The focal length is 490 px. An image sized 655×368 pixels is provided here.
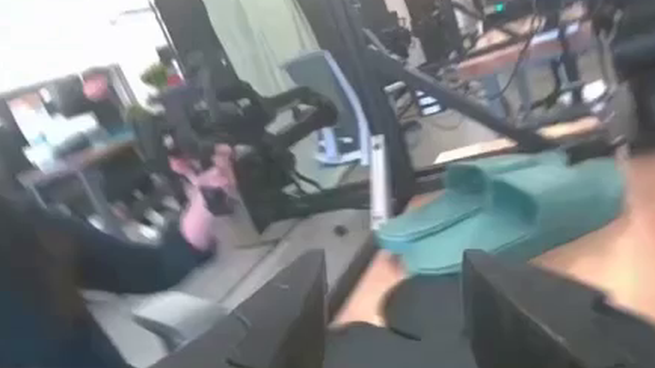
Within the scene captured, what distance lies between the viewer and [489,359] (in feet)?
0.284

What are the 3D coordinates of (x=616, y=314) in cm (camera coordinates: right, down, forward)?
(20.2, 9.1, 32.9)

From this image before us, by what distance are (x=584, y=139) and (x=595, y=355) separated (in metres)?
0.698

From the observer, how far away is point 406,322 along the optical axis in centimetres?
41.2

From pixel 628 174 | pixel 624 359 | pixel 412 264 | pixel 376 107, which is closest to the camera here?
pixel 624 359

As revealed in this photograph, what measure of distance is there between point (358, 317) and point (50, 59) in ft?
12.081

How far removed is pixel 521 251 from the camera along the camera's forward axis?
0.479 m

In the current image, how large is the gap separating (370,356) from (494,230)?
21.3 cm

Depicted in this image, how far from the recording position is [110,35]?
3534 millimetres

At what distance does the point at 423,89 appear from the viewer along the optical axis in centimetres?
68.3

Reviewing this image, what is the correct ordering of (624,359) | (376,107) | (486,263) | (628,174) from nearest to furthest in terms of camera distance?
(624,359) < (486,263) < (628,174) < (376,107)

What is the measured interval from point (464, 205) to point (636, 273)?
22.4 cm

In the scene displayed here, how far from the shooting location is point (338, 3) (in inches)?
25.75

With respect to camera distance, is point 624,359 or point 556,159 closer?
point 624,359

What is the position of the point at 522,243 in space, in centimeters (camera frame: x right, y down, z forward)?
(19.5, 5.9, 47.6)

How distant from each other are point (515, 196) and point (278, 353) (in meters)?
0.492

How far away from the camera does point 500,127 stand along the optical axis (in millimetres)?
674

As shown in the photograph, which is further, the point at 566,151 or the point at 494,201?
the point at 566,151

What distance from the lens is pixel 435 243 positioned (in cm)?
54.0

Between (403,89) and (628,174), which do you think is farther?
(403,89)

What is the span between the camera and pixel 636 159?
0.620 m

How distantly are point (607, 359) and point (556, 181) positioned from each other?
0.497 m

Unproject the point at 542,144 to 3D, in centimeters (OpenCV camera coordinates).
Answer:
(30.6, -5.7, 68.1)
